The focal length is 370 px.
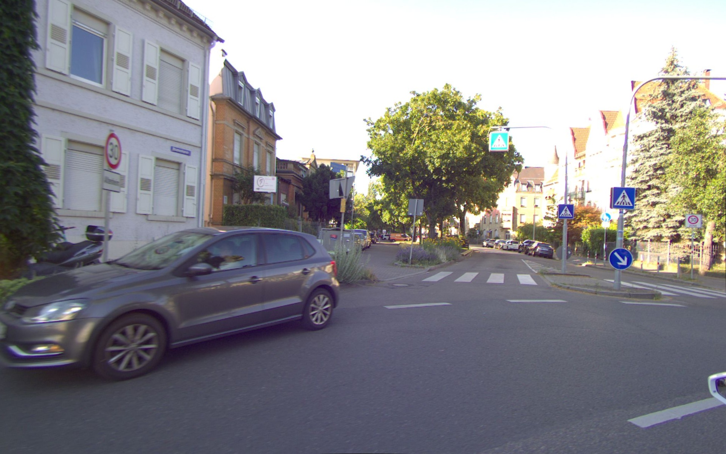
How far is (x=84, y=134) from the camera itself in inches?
422

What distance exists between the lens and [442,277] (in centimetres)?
1356

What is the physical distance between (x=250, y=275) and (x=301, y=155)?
247 ft

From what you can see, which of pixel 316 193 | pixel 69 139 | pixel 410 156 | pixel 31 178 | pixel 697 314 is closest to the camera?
pixel 31 178

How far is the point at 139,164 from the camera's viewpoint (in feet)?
39.9

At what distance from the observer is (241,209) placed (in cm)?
1860

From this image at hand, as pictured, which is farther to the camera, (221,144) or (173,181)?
(221,144)

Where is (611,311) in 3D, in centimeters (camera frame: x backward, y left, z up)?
(-792, -524, -166)

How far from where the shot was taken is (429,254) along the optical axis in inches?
729

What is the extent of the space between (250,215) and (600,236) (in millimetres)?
30378

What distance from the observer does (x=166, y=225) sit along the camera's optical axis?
13.1m

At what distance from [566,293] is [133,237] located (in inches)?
522

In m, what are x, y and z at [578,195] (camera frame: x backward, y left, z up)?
(-53.29, -30.46, 4.66)

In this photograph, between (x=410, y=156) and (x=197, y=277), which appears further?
(x=410, y=156)

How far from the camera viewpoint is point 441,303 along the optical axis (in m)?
8.07

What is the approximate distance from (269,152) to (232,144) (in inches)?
223

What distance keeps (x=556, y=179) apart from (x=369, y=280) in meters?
59.2

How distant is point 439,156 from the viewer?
2312 cm

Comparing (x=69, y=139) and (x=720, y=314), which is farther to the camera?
(x=69, y=139)

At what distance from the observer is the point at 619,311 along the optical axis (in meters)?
7.77

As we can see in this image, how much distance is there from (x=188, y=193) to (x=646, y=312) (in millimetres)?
14183

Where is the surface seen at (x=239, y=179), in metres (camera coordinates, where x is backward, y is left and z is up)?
(-20.24, 6.86, 2.65)

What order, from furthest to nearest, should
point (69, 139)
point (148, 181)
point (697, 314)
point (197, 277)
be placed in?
point (148, 181) → point (69, 139) → point (697, 314) → point (197, 277)
